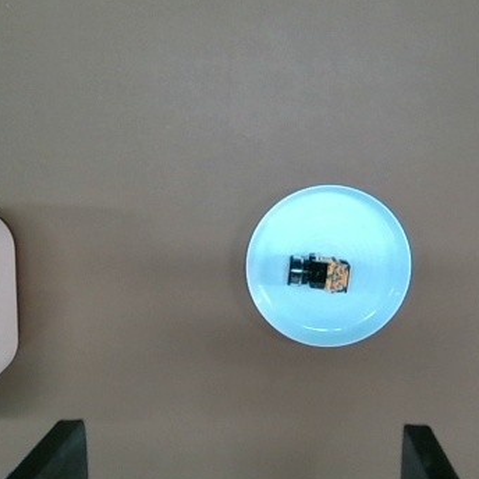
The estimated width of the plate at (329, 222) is 7.2 inches.
